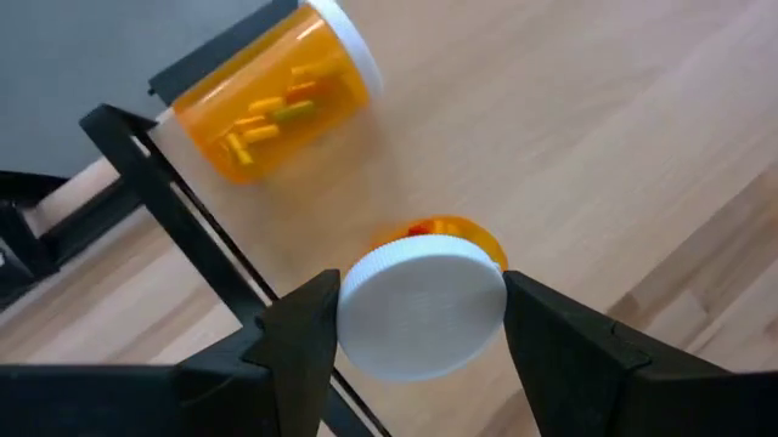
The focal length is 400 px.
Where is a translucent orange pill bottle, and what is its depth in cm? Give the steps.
Location: (298, 80)
Opposite edges: (203, 152), (359, 35)
Size in the image = √((359 - 203)² + (152 - 35)²) = 195 px
Actual size ≈ 6.8 cm
Depth = focal length · actual size / size in the image = 400 · 6.8 / 195 = 13.9 cm
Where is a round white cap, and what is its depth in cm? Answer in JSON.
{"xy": [422, 289], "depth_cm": 9.6}
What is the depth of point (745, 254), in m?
0.384
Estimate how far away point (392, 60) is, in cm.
18.2
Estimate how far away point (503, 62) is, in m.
0.189
